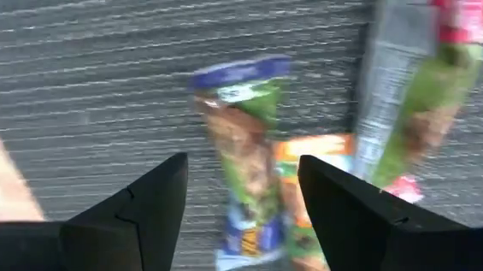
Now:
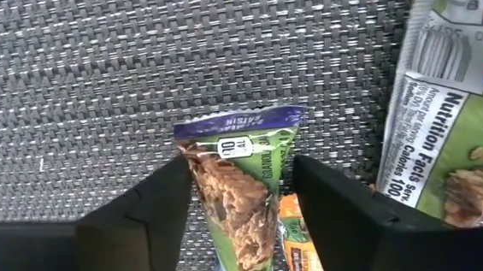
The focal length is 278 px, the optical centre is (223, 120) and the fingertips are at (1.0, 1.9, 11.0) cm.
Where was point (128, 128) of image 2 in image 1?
[156, 86]
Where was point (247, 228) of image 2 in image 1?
[251, 158]
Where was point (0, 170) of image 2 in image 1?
[48, 123]
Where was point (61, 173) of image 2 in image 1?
[102, 126]
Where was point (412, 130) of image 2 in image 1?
[382, 84]
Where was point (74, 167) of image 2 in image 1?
[113, 120]
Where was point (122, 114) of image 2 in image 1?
[149, 73]
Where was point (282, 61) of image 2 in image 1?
[275, 19]
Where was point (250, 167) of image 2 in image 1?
[251, 109]
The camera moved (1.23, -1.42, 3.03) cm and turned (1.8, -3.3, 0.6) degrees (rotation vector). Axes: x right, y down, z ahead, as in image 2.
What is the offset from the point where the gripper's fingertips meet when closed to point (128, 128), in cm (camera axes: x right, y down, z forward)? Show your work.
Match in image 1: (156, 86)
Lens distortion: small
Without the rotation = (156, 86) rotated by (-1.8, 3.3, -0.6) degrees = (173, 96)
Parallax in x = 173 - 128 = 45 px
Pixels from centre = 173 - 223 = -50 px
Depth = (focal length * move right - pixels from centre * move ahead) / parallax = (278 * 1.23 - (-50) * 3.03) / 45 = (341.94 - (-151.5)) / 45 = 493.44 / 45 = 11.0 cm
Right of the camera = (x - centre x) * depth / focal length = (128 - 223) * 11.0 / 278 = -3.8 cm
Down from the camera = (y - centre y) * depth / focal length = (128 - 120) * 11.0 / 278 = 0.3 cm
From the fingertips = (right, down, depth) - fingertips = (-3.8, 0.3, 11.0) - (1.0, 1.9, 11.0) = (-4.8, -1.6, 0.0) cm
Would the fingertips close on that exact spot? maybe
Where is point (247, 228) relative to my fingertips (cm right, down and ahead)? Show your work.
Match in image 1: (251, 158)
Lens distortion: small
Without the rotation = (251, 158) rotated by (-1.8, 3.3, -0.6) degrees = (268, 167)
Parallax in y = 167 - 228 = -61 px
Pixels from centre = 167 - 120 = 47 px
Depth = (focal length * move down - pixels from centre * move ahead) / parallax = (278 * (-1.42) - 47 * 3.03) / (-61) = (-394.76 - 142.41) / (-61) = -537.17 / (-61) = 8.8 cm
Right of the camera = (x - centre x) * depth / focal length = (247 - 223) * 8.8 / 278 = 0.8 cm
Down from the camera = (y - centre y) * depth / focal length = (228 - 120) * 8.8 / 278 = 3.4 cm
From the fingertips = (right, down, depth) - fingertips = (0.8, 3.4, 8.8) - (1.0, 1.9, 11.0) = (-0.2, 1.5, -2.2) cm
Would the fingertips close on that exact spot? maybe
